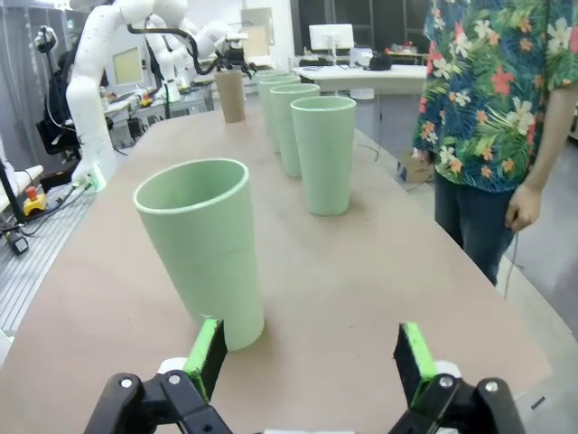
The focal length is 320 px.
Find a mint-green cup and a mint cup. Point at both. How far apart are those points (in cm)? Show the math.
Mint-green cup: pixel (323, 119), depth ≈ 39.1 cm
Mint cup: pixel (208, 267), depth ≈ 22.8 cm
Gap in the image plane ≈ 19.4 cm
Depth gap = 39.1 - 22.8 = 16.3 cm
Straight-line distance = √(gap in the image plane² + depth gap²) = √(19.4² + 16.3²) = 25.3 cm
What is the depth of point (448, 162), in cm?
63.8
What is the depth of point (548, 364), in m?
0.226
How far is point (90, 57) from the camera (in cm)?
78.5
